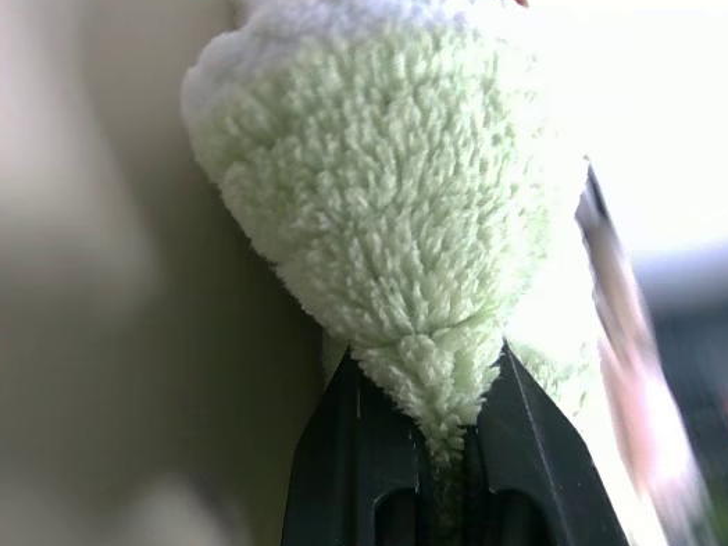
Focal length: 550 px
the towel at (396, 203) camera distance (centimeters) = 6.0
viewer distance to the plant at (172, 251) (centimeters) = no plant visible
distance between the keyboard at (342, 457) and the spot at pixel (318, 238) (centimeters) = no keyboard in this image
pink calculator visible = no
